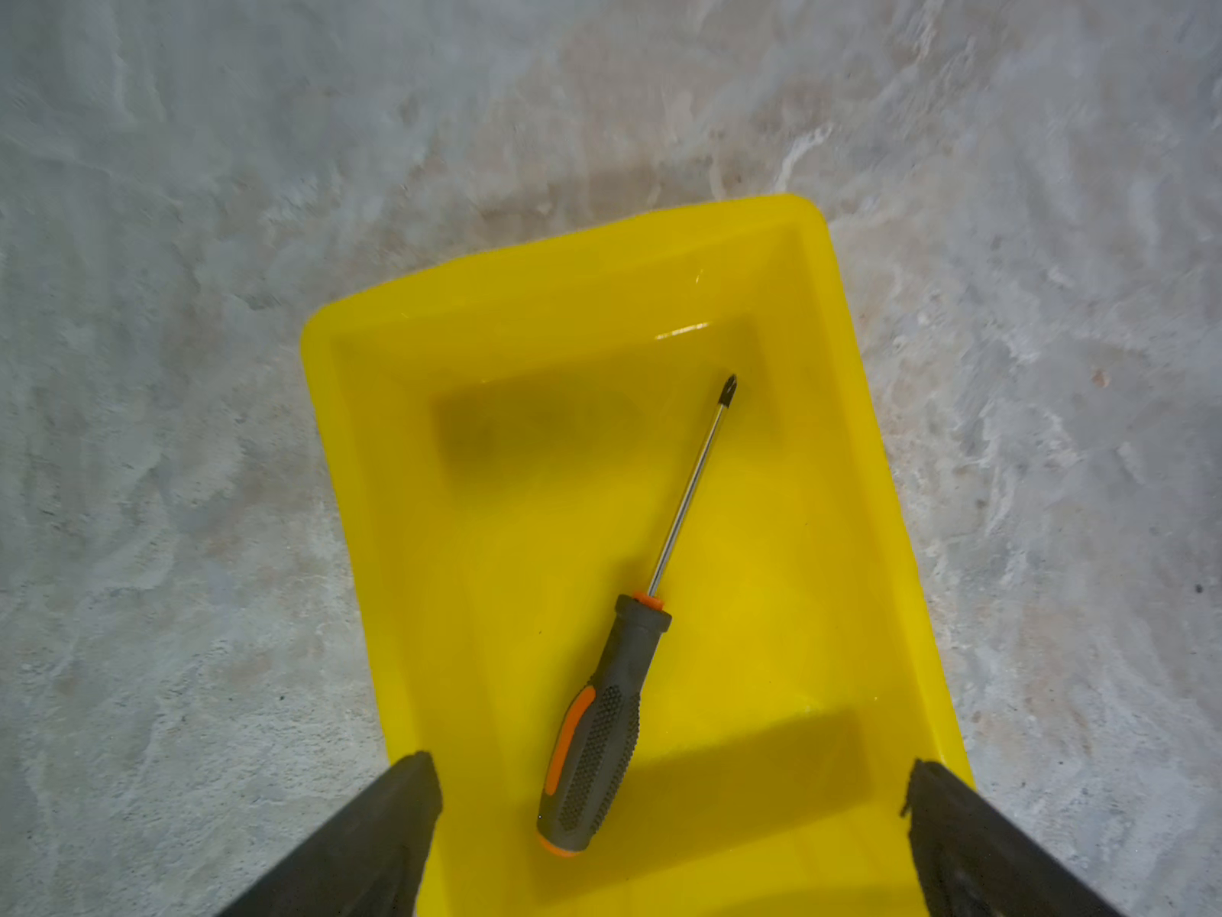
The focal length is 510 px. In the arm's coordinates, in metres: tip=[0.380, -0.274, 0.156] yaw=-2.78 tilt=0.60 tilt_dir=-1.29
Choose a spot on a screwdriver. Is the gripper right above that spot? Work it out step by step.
Screwdriver: at (602, 720)
Spot straight below the gripper: (662, 638)
Error right in the image ≈ -0.025 m
Error up in the image ≈ -0.030 m
Image right, in the arm's axes = (cos(yaw), sin(yaw)) = (cos(-2.78), sin(-2.78)) = (-0.935, -0.354)
Image up, in the arm's axes = (-sin(yaw), cos(yaw)) = (0.354, -0.935)
Move = error right · image right + error up · image up = -0.025 · (-0.935, -0.354) + (-0.030) · (0.354, -0.935) = (0.013, 0.037) m
Target = tip + move = (0.380, -0.274) + (0.013, 0.037) = (0.393, -0.237) m
Length of the move = √(0.013² + 0.037²) = 0.039 m
Lined up (within 0.02 m)? 0.039 ≥ 0.02, so no
